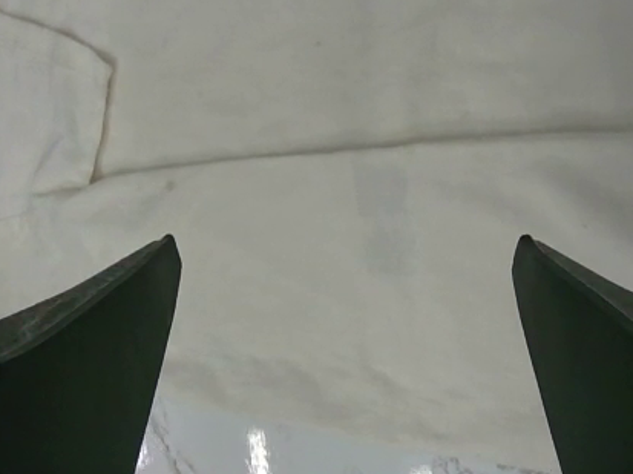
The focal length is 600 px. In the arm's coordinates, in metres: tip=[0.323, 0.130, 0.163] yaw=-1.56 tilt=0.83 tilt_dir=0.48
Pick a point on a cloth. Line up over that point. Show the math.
Cloth: pixel (406, 36)
Going straight down, the gripper lands at: (488, 171)
Offset right in the picture: about -0.040 m
Offset up in the picture: about 0.063 m
Picture right, in the arm's axes = (cos(yaw), sin(yaw)) = (cos(-1.56), sin(-1.56)) = (0.011, -1.000)
Picture up, in the arm's axes = (-sin(yaw), cos(yaw)) = (1.000, 0.011)
Move = offset right * picture right + offset up * picture up = -0.040 * (0.011, -1.000) + 0.063 * (1.000, 0.011) = (0.063, 0.041) m
New position = tip + move = (0.323, 0.130) + (0.063, 0.041) = (0.386, 0.171) m
Length of the move = sqrt(0.063^2 + 0.041^2) = 0.075 m
Lined up before the move (within 0.02 m)? 0.075 >= 0.02, so no
